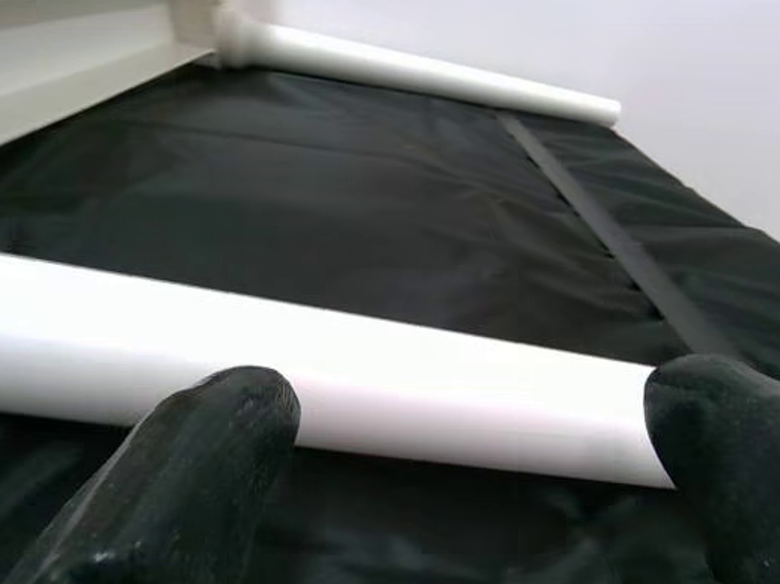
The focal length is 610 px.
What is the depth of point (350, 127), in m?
0.41
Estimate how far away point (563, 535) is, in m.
0.13
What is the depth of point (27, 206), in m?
0.21
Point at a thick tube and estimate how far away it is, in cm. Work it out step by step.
Location: (249, 42)
Endpoints: (218, 35), (585, 121)
Span in the image = sqrt((585 - 218)**2 + (121 - 35)**2) = 377 px
Actual span ~ 34.1 cm
Distance = focal length * actual span / span in the image = 610 * 34.1 / 377 = 55.2 cm
